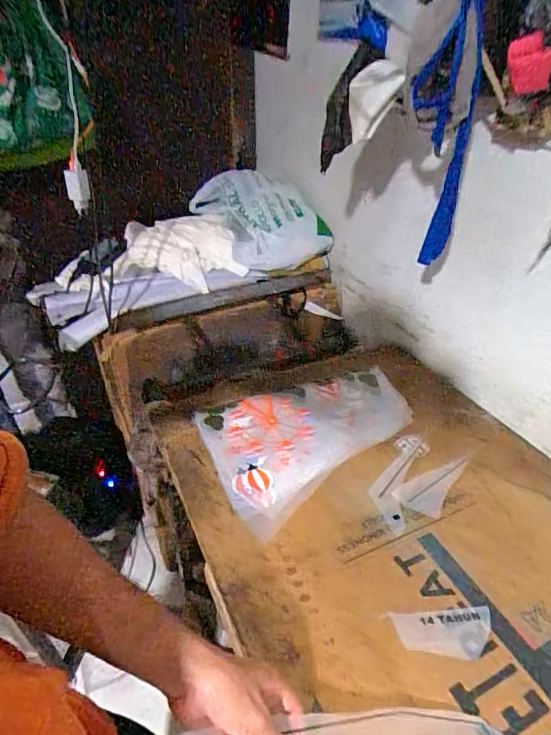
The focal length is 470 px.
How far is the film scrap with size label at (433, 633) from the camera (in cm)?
57.0
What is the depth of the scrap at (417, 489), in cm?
76.6
